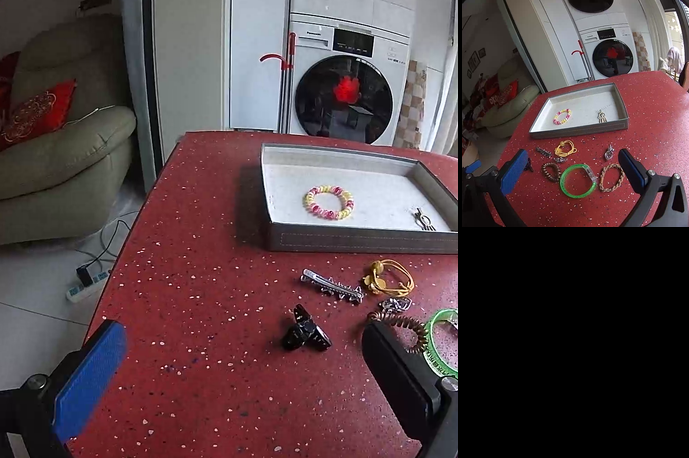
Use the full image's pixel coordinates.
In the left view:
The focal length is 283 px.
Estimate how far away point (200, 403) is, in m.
0.177
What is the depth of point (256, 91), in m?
1.222
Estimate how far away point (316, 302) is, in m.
0.245
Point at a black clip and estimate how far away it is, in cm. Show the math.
Location: (304, 333)
Edges: (285, 349), (316, 323)
Span in pixels = sqrt((316 - 285)^2 + (349 - 323)^2) = 40 px
Actual span: about 3.1 cm
Distance from the camera = focal length * actual span / span in pixels = 283 * 3.1 / 40 = 21.9 cm
